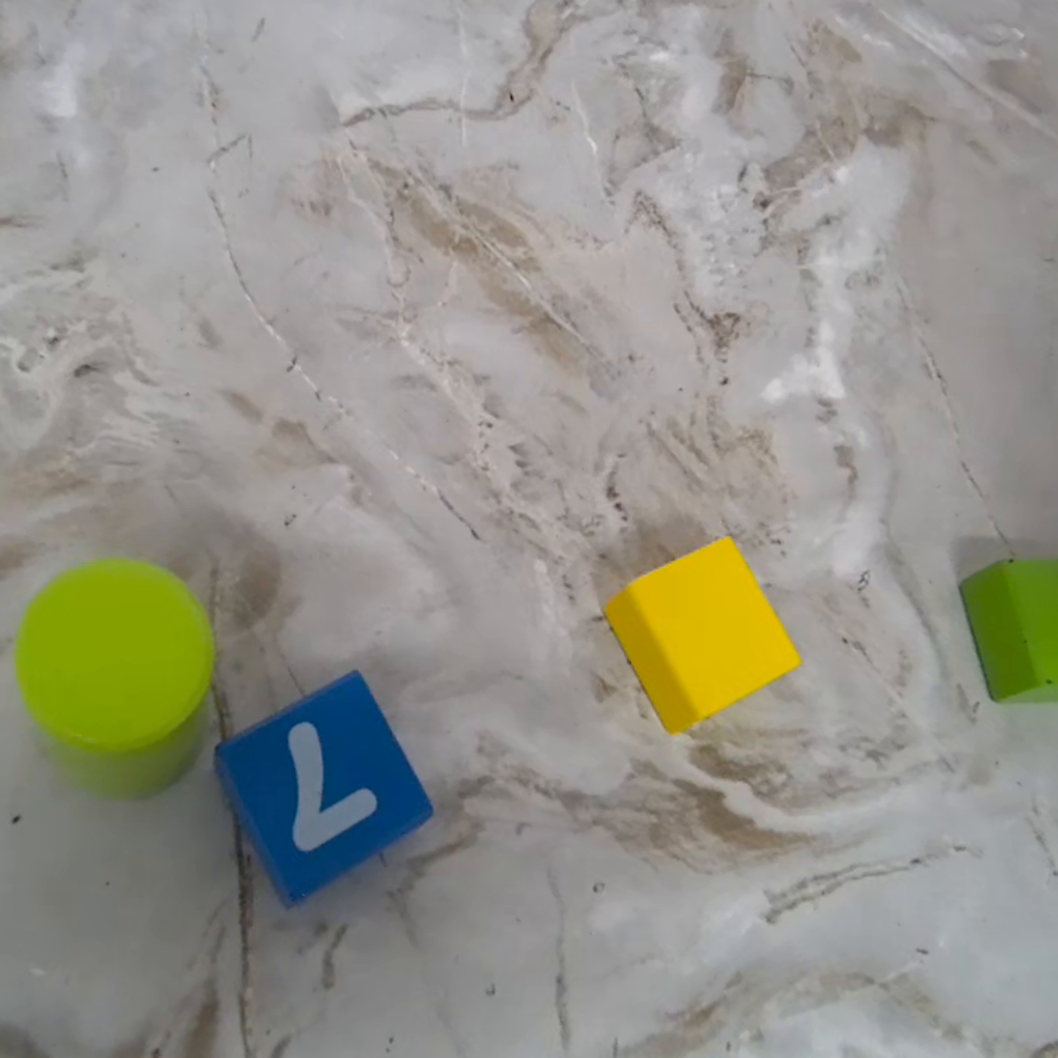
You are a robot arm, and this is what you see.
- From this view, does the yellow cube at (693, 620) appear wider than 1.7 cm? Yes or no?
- yes
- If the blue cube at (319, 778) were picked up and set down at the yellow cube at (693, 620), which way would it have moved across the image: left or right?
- right
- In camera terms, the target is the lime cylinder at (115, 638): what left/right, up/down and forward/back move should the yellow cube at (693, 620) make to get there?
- left by 10.5 cm, down by 0.2 cm, back by 5.2 cm
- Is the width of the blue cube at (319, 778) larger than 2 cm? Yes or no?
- yes
